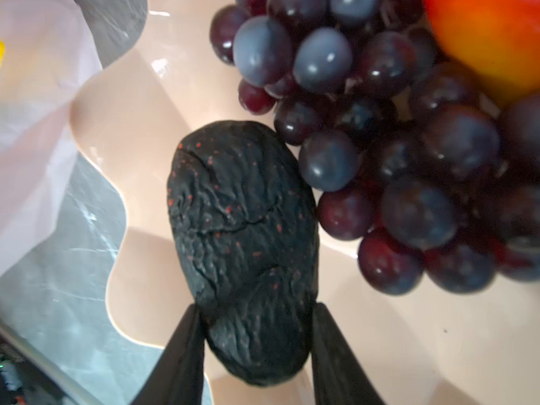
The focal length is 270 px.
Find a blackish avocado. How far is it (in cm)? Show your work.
Position in the image: (239, 195)
Edge pixels: (182, 267), (317, 237)
Size in the image = √((317 - 182)² + (267 - 237)²) = 138 px
True size ≈ 4.5 cm
Distance from the camera = focal length · true size / size in the image = 270 · 4.5 / 138 = 8.8 cm
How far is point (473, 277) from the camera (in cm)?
8.0
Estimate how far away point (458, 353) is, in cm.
11.8
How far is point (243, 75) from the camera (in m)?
0.091
